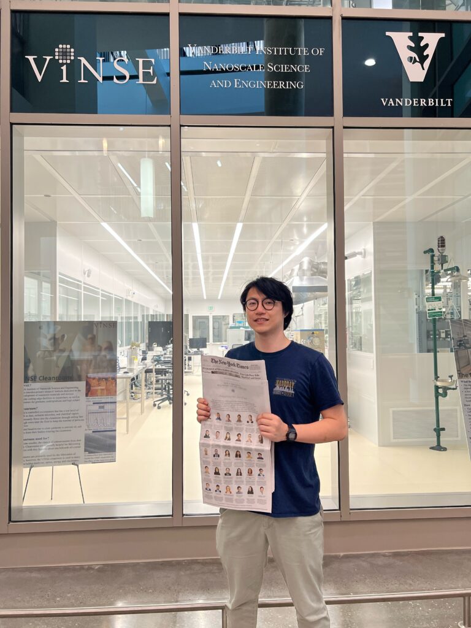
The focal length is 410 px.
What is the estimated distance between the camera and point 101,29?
2.64m

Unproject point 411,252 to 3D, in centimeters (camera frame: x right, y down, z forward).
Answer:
(152, -53, 353)

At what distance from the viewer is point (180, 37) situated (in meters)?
2.65

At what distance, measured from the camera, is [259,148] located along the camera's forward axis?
3.09 m

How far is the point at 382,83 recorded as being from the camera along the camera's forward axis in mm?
2740

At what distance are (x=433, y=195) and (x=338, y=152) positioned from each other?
1154 mm

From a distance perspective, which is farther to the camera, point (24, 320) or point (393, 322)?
point (393, 322)

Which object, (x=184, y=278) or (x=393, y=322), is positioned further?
(x=393, y=322)

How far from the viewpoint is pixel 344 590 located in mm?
2213

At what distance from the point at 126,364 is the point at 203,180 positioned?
1.66 m

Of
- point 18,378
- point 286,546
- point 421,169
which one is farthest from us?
point 421,169

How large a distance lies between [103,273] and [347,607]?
2.59 m

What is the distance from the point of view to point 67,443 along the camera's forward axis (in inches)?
104

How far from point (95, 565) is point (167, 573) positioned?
0.46 m

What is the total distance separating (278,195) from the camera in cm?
377

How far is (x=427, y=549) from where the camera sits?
8.63 feet

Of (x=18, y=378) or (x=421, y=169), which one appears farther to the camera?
(x=421, y=169)

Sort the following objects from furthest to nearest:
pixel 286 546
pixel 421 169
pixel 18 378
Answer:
pixel 421 169
pixel 18 378
pixel 286 546

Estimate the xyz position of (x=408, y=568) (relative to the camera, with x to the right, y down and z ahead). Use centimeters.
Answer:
(103, 151, 243)

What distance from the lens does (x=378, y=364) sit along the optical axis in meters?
3.80

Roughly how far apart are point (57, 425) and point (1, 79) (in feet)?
7.28

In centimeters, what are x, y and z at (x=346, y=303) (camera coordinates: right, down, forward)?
(76, -7, 280)

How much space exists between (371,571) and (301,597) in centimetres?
127
